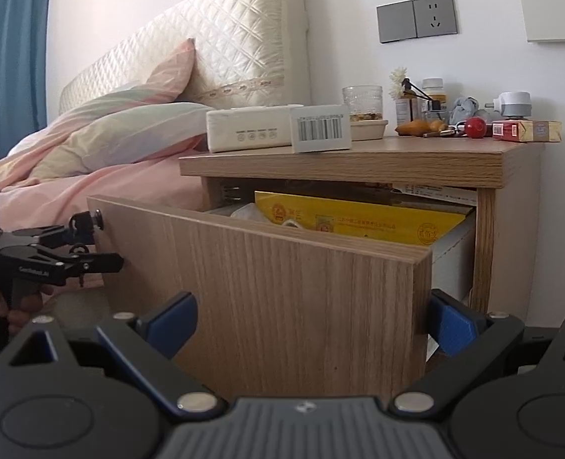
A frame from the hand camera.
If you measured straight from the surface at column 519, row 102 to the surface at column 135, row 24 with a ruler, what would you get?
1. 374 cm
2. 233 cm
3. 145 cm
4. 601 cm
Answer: 3
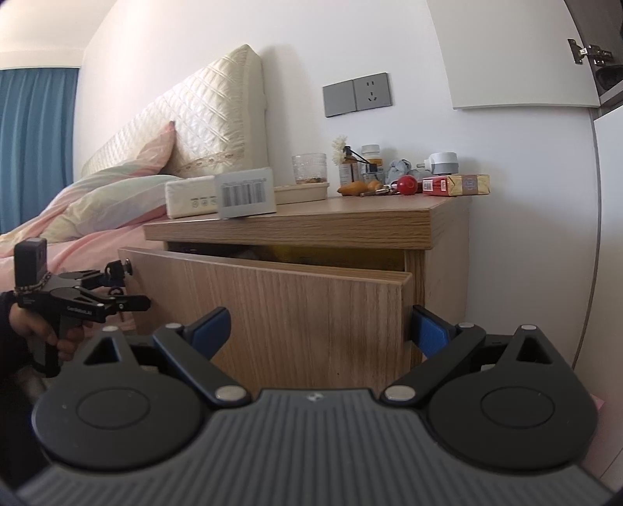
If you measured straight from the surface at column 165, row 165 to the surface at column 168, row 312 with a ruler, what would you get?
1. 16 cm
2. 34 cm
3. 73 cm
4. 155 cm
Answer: 3
